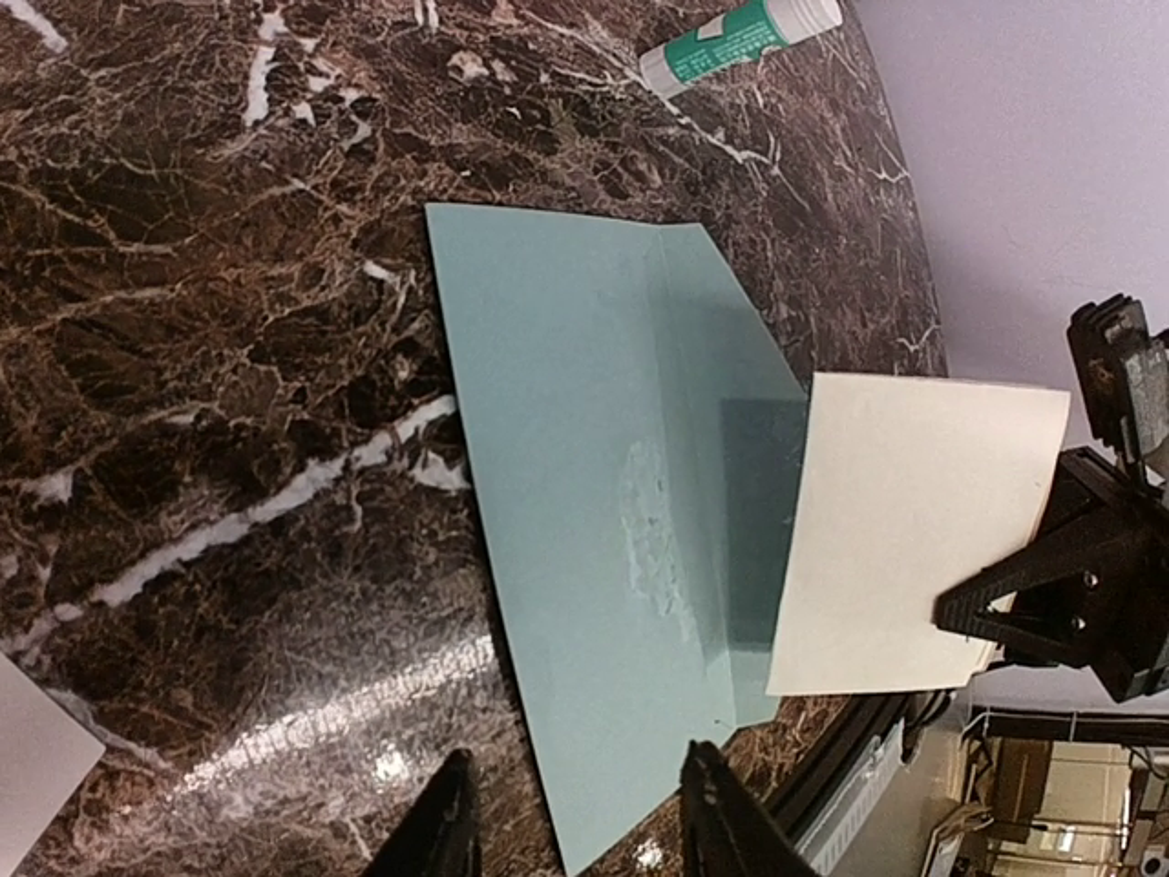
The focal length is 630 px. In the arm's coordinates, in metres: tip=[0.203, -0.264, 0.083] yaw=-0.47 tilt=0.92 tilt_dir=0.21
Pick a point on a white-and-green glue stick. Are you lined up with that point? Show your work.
White-and-green glue stick: at (760, 26)
Where the gripper would land, going straight down: (374, 683)
Gap right in the image ≈ 0.112 m
Gap up in the image ≈ 0.224 m
Image right, in the arm's axes = (cos(yaw), sin(yaw)) = (cos(-0.47), sin(-0.47)) = (0.892, -0.453)
Image up, in the arm's axes = (-sin(yaw), cos(yaw)) = (0.453, 0.892)
Move = gap right × image right + gap up × image up = 0.112 × (0.892, -0.453) + 0.224 × (0.453, 0.892) = (0.201, 0.149) m
Target = tip + move = (0.203, -0.264) + (0.201, 0.149) = (0.404, -0.115) m
Length of the move = √(0.201² + 0.149²) = 0.250 m
Lined up (within 0.02 m)? 0.250 ≥ 0.02, so no
